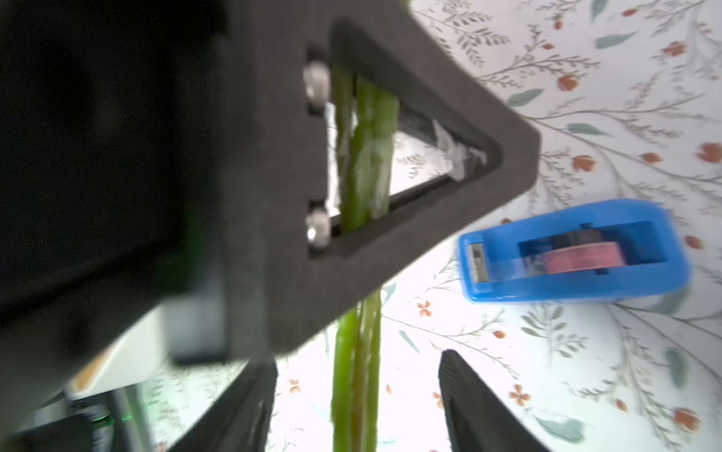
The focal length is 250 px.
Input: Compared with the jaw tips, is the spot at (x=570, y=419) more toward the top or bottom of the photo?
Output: bottom
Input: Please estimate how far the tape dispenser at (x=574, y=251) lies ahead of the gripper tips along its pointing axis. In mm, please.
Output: 66 mm
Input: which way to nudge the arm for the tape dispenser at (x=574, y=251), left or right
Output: right
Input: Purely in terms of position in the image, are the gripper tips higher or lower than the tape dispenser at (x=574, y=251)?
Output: lower
